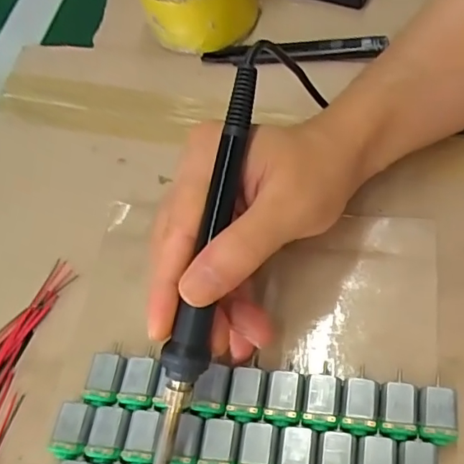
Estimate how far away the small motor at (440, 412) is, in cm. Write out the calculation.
Opposite edges: (437, 385), (437, 445)
Actual size ~ 3.0 cm
Size in the image = 445 - 385 = 60 px
Focal length ~ 520 px
Distance from the camera = focal length * actual size / size in the image = 520 * 3.0 / 60 = 26.0 cm
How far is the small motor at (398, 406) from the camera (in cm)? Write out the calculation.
Opposite edges: (399, 379), (399, 440)
Actual size ~ 3.1 cm
Size in the image = 440 - 379 = 61 px
Distance from the camera = focal length * actual size / size in the image = 520 * 3.1 / 61 = 26.4 cm
